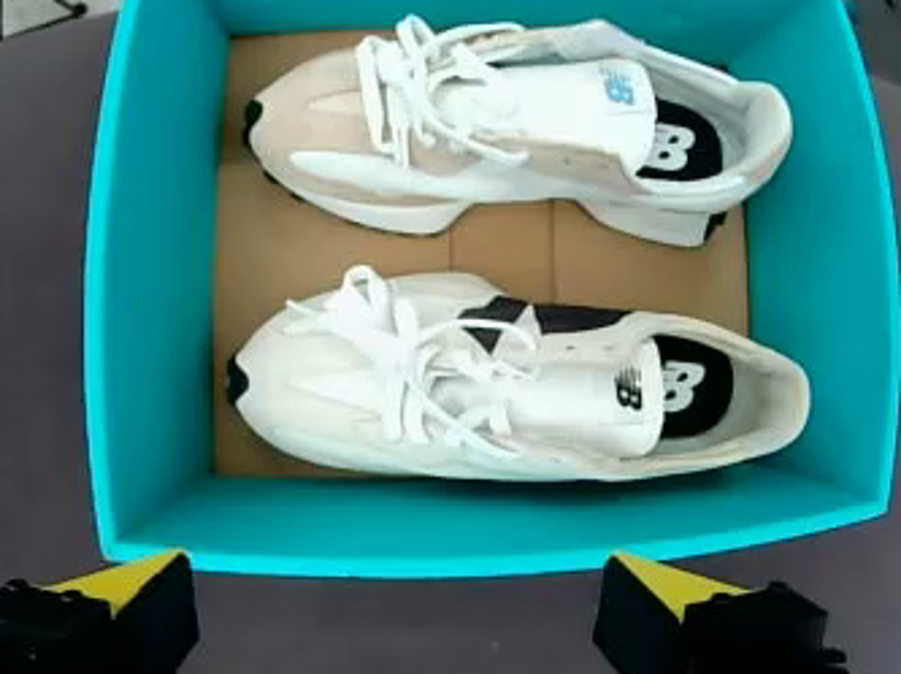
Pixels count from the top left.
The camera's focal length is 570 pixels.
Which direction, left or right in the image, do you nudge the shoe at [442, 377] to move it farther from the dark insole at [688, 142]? left
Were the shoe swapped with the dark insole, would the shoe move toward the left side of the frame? no
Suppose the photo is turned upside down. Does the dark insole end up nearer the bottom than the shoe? yes
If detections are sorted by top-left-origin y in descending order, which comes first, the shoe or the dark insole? the shoe
